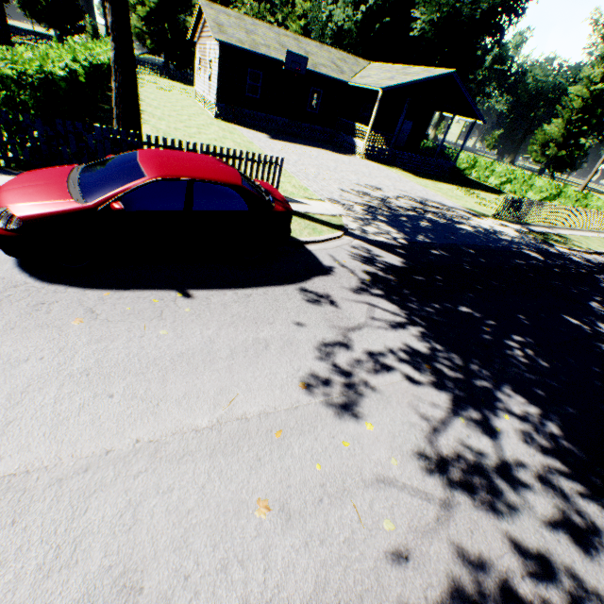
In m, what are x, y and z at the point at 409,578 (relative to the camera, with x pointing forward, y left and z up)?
(2.62, -0.93, -2.40)

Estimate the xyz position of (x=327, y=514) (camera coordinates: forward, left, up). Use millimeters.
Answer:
(2871, -238, -2023)

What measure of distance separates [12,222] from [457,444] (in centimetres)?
675

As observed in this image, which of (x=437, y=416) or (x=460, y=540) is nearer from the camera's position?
(x=460, y=540)

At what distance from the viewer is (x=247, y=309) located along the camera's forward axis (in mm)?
5117

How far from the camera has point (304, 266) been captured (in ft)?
22.5

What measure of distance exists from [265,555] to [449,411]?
9.95ft

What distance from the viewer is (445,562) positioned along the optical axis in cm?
279

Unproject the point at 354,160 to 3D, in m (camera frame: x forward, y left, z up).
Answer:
(21.58, -3.74, 10.08)

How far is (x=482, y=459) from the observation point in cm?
378

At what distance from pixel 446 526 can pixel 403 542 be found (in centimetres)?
55

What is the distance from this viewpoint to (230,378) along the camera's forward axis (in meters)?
3.88

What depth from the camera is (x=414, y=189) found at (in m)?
18.0

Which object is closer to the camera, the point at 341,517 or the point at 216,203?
the point at 341,517

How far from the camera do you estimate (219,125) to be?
794 inches

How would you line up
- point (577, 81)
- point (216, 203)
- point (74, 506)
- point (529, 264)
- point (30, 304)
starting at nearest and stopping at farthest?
point (74, 506) → point (30, 304) → point (216, 203) → point (529, 264) → point (577, 81)

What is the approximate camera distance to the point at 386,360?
4879 millimetres

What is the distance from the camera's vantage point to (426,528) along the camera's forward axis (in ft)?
9.75

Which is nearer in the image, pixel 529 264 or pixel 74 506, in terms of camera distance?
pixel 74 506

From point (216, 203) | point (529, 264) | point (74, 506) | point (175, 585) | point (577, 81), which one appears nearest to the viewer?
point (175, 585)

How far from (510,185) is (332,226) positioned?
89.0 feet

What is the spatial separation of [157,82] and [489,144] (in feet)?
232

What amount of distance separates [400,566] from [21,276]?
6.02 meters
